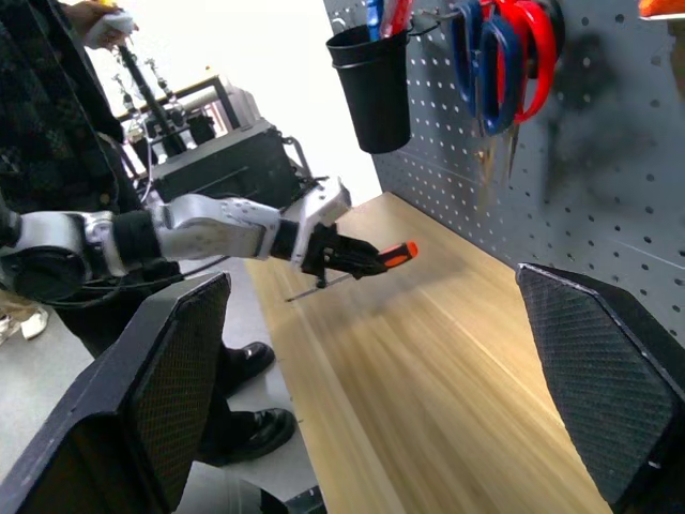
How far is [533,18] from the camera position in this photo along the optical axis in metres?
0.267

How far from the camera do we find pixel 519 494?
29.2 cm

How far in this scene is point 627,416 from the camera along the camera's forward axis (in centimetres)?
6.6

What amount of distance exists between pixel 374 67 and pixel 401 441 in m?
0.341

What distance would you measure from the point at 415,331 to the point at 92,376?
421 millimetres

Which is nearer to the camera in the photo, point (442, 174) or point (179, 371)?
point (179, 371)

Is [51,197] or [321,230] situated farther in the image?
[51,197]

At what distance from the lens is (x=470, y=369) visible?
0.393 m

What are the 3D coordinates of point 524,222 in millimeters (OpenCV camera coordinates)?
(188, -34, 425)

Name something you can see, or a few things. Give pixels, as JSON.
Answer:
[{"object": "person", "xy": [42, 118]}]

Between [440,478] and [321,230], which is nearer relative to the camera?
[440,478]

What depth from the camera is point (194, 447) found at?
0.078 meters

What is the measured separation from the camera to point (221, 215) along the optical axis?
42.8 cm

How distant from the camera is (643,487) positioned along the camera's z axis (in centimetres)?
6.5

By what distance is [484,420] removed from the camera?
34.7cm

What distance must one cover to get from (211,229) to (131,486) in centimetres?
37.6

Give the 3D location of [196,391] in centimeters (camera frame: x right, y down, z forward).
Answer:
(-2.6, 2.5, 7.8)

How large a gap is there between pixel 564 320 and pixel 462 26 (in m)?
0.281
